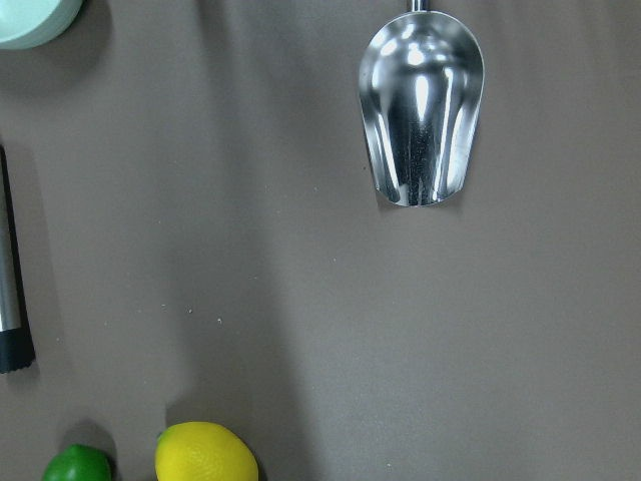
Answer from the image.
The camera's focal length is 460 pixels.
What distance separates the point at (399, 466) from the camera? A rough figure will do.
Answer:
Maybe 40 centimeters.
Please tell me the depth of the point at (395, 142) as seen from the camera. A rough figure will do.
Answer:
Roughly 37 centimeters.
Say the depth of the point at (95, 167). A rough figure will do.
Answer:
41 centimeters or so.
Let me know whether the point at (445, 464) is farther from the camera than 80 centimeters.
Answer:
No.
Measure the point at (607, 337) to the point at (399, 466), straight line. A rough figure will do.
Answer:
Around 21 centimeters.
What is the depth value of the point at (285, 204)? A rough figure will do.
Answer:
The depth is 40 centimeters.
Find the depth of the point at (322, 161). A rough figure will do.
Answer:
40 centimeters.
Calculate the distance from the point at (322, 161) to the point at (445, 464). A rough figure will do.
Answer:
~28 centimeters
